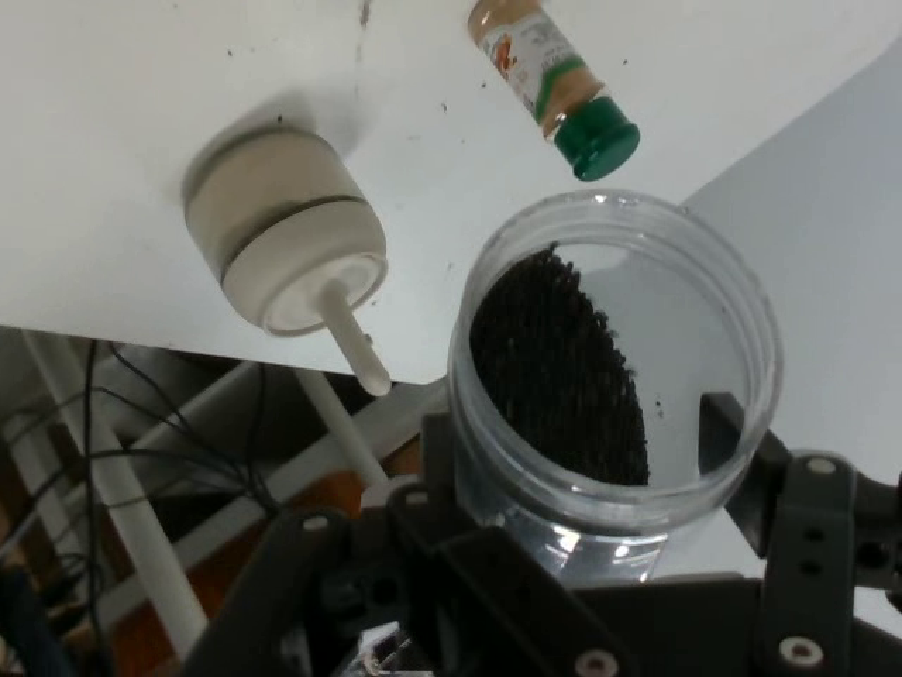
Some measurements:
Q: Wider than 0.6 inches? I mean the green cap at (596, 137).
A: yes
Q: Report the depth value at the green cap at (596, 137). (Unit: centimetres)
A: 39.2 centimetres
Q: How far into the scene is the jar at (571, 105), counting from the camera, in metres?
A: 0.398 metres
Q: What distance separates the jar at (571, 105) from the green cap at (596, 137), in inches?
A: 0.8 inches
